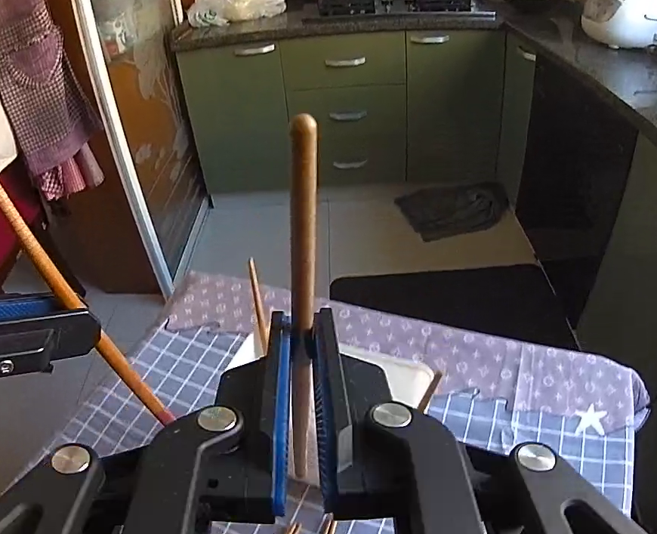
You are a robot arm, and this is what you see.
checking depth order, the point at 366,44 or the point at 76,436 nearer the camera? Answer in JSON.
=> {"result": "point at 76,436"}
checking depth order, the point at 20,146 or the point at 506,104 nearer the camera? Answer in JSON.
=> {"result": "point at 20,146"}
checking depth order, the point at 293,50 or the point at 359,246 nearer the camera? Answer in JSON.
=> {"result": "point at 293,50"}
